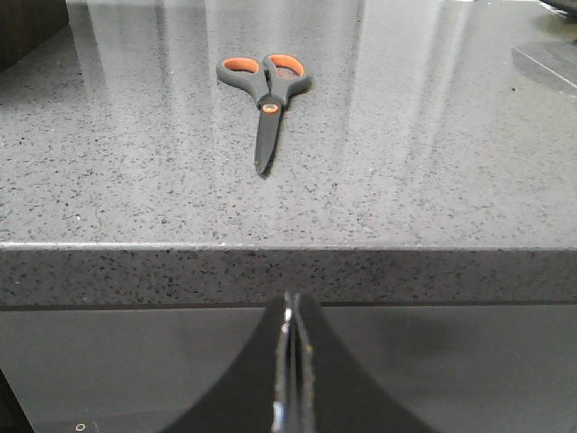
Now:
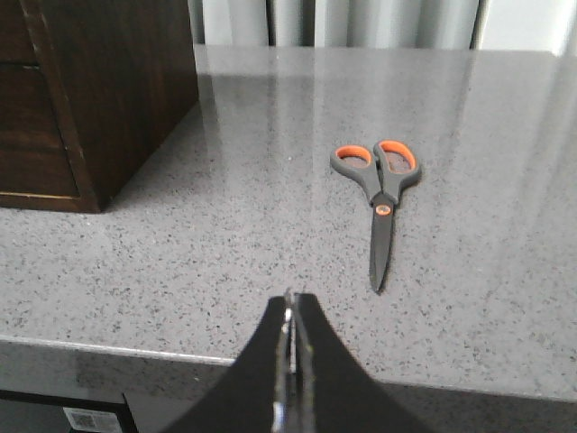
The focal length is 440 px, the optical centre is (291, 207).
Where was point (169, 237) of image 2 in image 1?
[21, 140]
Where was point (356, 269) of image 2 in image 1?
[241, 159]
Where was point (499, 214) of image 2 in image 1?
[384, 112]
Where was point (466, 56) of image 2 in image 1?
out of view
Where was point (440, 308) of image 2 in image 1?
[326, 186]
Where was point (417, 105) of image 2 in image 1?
[309, 32]
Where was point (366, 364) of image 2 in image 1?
[248, 235]
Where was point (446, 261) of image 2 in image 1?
[333, 149]
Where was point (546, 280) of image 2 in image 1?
[427, 159]
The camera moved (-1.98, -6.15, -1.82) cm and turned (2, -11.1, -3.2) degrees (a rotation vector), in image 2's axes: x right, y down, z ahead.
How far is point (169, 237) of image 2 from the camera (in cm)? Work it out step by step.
Same point in image 1: (21, 140)
Lens distortion: small
With the camera's turn undone = (21, 140) rotated by (-2, 11.1, 3.2) degrees = (131, 150)
Shift in y = 150 - 237 = -87 px
Pixels from centre = 150 - 207 = -57 px
Depth = (focal length · move down - pixels from centre · move ahead) / shift = (440 · (-6.15) - (-57) · (-1.82)) / (-87) = (-2706 - 103.74) / (-87) = -2809.74 / (-87) = 32.3 cm
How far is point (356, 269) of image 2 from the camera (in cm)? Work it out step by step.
Same point in image 1: (241, 159)
Lens distortion: small
With the camera's turn undone = (241, 159) rotated by (-2, 11.1, 3.2) degrees = (329, 174)
Shift in y = 174 - 269 = -95 px
Pixels from centre = 174 - 207 = -33 px
Depth = (focal length · move down - pixels from centre · move ahead) / shift = (440 · (-6.15) - (-33) · (-1.82)) / (-95) = (-2706 - 60.06) / (-95) = -2766.06 / (-95) = 29.1 cm
